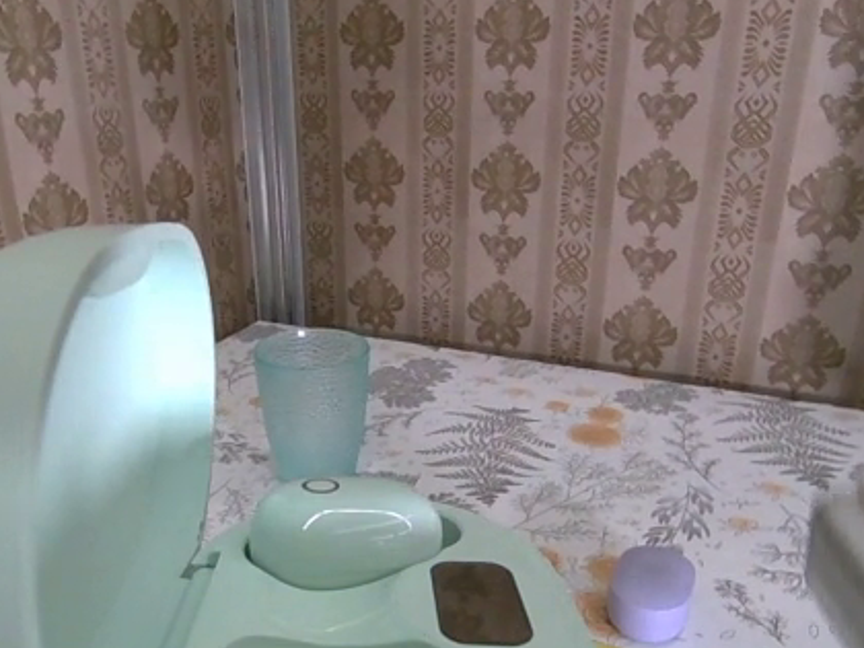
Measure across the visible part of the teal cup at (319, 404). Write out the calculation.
Physical size ≈ 6.9 cm
Edge pixels: (260, 404), (365, 404)
Size in pixels = 365 - 260 = 105 px
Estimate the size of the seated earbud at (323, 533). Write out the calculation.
Physical size ≈ 2.0 cm
Edge pixels: (249, 533), (443, 533)
Size in pixels = 443 - 249 = 194 px
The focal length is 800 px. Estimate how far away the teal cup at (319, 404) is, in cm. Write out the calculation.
Distance = focal length × physical size / size in pixels = 800 × 6.9 / 105 = 52.6 cm
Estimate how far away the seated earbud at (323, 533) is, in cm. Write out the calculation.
Distance = focal length × physical size / size in pixels = 800 × 2.0 / 194 = 8.2 cm
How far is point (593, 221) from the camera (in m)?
0.751
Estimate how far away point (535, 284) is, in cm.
79.9
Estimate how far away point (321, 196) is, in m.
0.870
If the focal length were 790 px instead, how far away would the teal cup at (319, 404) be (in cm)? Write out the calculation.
Distance = focal length × physical size / size in pixels = 790 × 6.9 / 105 = 51.9 cm
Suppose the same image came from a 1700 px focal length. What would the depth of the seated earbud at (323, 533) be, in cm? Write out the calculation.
Distance = focal length × physical size / size in pixels = 1700 × 2.0 / 194 = 17.5 cm
